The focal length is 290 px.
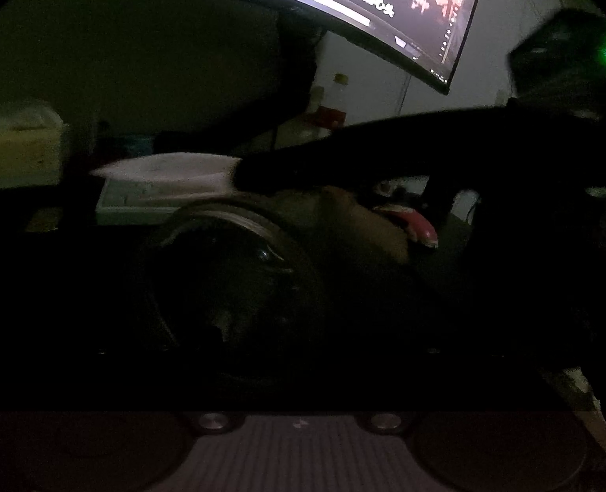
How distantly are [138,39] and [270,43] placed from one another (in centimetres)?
25.1

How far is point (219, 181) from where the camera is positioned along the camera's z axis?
13.5cm

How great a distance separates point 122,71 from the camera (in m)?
0.371

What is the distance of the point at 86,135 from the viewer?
390mm

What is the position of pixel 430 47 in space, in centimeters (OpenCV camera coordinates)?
(19.6, -30.7, 34.3)

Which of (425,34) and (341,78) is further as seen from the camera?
(341,78)

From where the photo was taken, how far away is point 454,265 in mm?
366

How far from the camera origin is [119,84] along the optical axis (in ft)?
1.248

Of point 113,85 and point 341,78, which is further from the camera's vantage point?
point 341,78

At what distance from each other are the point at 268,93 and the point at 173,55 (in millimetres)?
205

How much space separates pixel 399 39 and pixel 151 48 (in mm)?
403

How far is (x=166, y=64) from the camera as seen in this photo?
15.96 inches

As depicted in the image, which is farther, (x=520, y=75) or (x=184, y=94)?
(x=184, y=94)

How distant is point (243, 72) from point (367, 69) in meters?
0.304

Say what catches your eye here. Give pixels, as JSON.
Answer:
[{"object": "container", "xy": [232, 276]}]

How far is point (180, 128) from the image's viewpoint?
0.481 metres

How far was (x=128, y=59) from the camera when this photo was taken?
364mm

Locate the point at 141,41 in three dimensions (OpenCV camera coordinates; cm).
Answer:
(-27.6, -36.1, 35.9)
